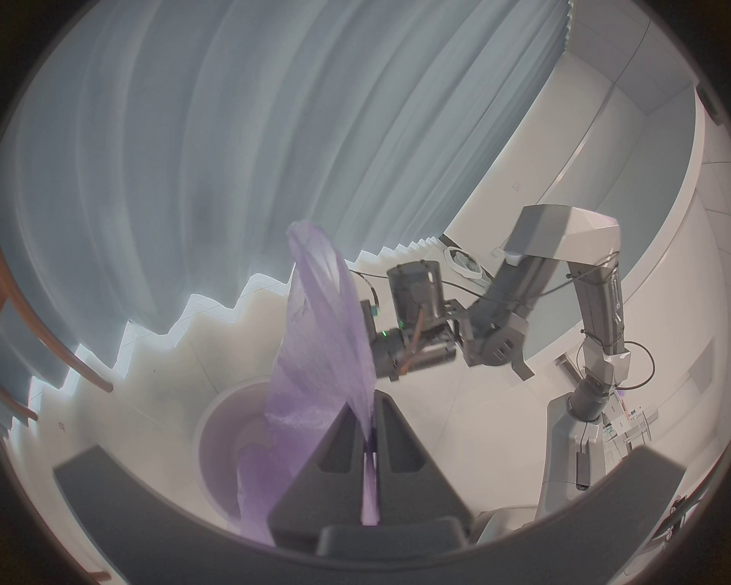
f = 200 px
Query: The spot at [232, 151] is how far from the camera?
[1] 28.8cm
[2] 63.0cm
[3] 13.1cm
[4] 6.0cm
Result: [1] 28.8cm
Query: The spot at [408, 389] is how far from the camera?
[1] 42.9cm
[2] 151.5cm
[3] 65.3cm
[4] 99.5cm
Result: [3] 65.3cm
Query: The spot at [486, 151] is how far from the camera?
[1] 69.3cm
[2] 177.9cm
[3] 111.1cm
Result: [3] 111.1cm
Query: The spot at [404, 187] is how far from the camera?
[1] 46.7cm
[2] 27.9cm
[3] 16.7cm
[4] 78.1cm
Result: [4] 78.1cm
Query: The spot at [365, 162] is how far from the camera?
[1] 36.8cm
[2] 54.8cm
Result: [2] 54.8cm
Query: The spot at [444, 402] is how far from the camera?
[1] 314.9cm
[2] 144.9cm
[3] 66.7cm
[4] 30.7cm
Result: [3] 66.7cm
